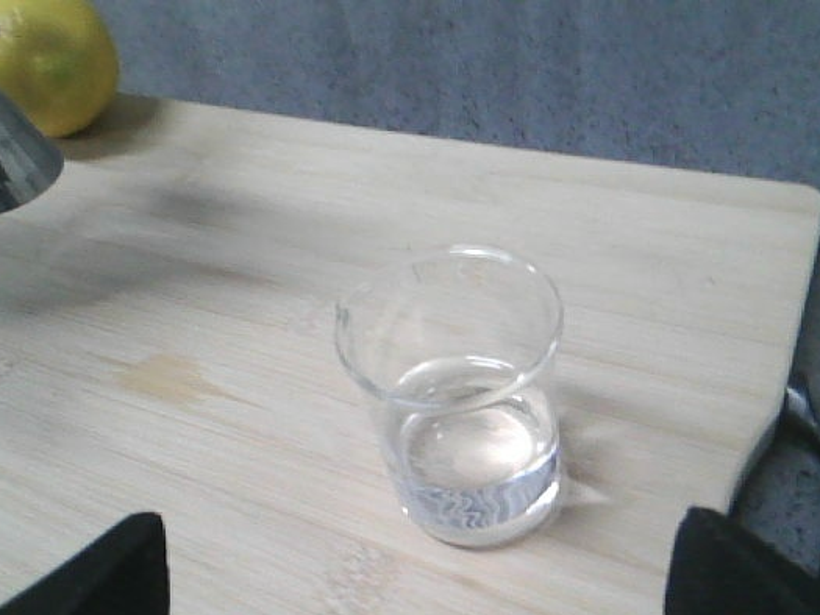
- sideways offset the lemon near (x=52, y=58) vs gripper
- Measured left/right from the fingertips, the lemon near (x=52, y=58) sits 15.4 cm to the left.
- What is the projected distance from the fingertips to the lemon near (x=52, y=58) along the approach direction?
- Looking down the gripper's axis, the fingertips are behind the lemon near (x=52, y=58) by 24.6 cm.
